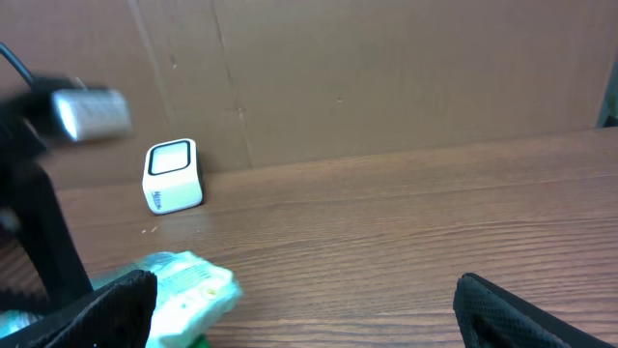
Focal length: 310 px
What is the depth value of the spot at pixel (382, 114)?
A. 105.9 cm B. 59.4 cm
B
Depth estimate for the spot at pixel (416, 178), please.
A. 34.1 cm B. 77.8 cm C. 51.5 cm D. 117.4 cm
C
So how far away from us is the spot at pixel (299, 159) in this picture?
A. 64.4 cm B. 121.9 cm
A
How much distance lies between the spot at pixel (382, 114) and the spot at pixel (616, 158), point to point?
A. 10.7 cm B. 36.6 cm C. 24.3 cm D. 16.2 cm
B
